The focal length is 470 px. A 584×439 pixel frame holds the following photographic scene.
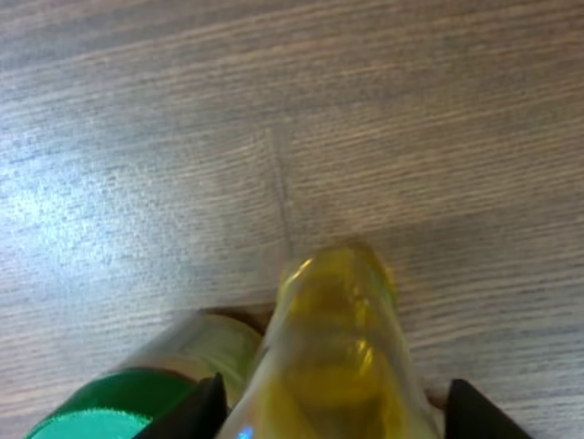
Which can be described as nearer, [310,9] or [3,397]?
[310,9]

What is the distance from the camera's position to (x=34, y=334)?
224mm

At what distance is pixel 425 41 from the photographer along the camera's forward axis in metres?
0.18

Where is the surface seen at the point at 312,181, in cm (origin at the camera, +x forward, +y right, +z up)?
(19.2, 0.9, 1.5)

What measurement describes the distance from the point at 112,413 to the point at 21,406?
5.38 inches

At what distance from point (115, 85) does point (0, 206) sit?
76 millimetres

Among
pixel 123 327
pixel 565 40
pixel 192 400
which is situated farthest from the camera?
pixel 123 327

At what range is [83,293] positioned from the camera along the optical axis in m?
0.22

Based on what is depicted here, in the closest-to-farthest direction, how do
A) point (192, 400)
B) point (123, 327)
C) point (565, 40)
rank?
point (192, 400), point (565, 40), point (123, 327)

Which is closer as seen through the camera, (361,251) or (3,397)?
(361,251)

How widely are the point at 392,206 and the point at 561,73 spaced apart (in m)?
0.08

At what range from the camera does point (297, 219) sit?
0.640ft

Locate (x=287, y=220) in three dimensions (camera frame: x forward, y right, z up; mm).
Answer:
(196, -1, -1)

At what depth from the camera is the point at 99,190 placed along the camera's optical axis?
21.0cm

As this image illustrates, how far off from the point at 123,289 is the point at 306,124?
10.7 cm

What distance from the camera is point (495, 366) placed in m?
0.19

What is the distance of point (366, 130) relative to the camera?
0.19 metres

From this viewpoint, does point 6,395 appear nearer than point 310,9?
No

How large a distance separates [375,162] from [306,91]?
0.129ft

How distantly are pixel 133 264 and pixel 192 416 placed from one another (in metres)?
0.14

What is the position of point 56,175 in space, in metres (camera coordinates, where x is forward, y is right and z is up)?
(0.212, -0.101, 0.019)

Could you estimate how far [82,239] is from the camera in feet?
0.70

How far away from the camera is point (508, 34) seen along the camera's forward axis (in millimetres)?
172
